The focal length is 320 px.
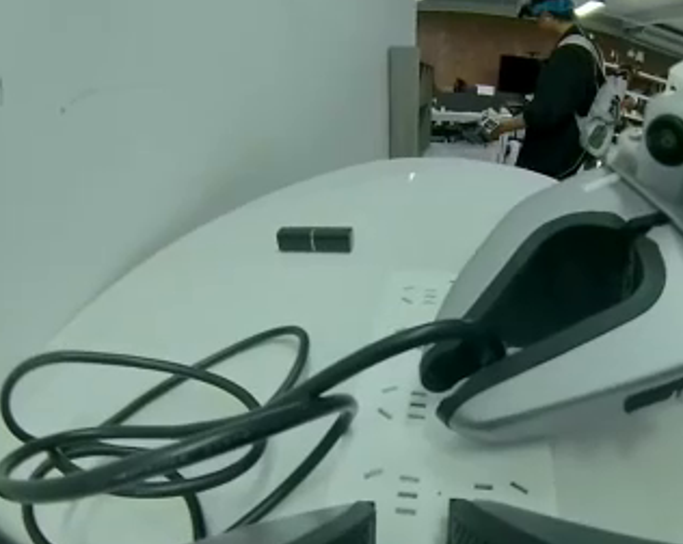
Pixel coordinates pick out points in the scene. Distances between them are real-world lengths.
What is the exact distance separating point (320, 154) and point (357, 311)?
721 mm

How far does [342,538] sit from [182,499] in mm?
103

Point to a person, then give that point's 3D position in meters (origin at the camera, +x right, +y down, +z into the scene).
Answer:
(554, 72), at (0.928, -0.996, 1.252)

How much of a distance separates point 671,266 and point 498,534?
0.094 metres

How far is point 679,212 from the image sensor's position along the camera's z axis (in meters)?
0.074

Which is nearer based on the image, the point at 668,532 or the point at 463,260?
the point at 668,532

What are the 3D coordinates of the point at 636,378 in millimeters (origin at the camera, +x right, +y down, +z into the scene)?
(77, 25, 60)

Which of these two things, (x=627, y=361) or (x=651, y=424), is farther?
(x=651, y=424)

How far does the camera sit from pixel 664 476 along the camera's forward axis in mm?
90

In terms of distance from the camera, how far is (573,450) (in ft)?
0.383

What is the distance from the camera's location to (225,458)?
0.486ft

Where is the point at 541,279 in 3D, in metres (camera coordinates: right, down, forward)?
(0.079, 0.000, 0.115)

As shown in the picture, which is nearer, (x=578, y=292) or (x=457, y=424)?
(x=457, y=424)

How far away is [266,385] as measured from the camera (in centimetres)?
19.0

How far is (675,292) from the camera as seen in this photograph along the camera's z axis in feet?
0.209

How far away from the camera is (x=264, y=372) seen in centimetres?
20.0

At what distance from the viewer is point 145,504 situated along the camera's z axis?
128 mm

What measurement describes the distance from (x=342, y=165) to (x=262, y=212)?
25.53 inches

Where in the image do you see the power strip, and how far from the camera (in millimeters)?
(435, 439), 124 millimeters
